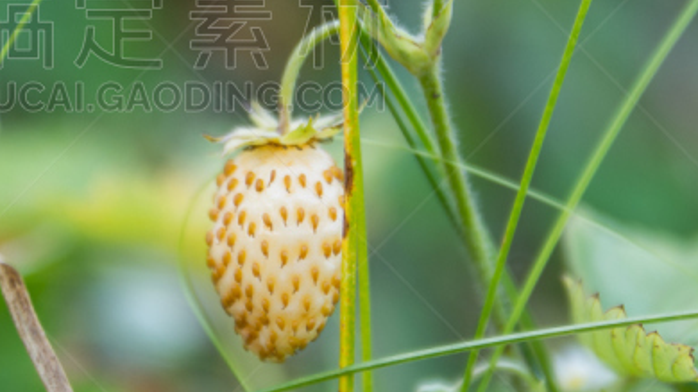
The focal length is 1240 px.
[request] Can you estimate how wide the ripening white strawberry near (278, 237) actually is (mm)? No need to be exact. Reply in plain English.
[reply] The estimated width of the ripening white strawberry near (278, 237) is 10 millimeters.
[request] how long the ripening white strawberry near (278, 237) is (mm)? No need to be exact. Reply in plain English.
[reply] The length of the ripening white strawberry near (278, 237) is about 18 millimeters.
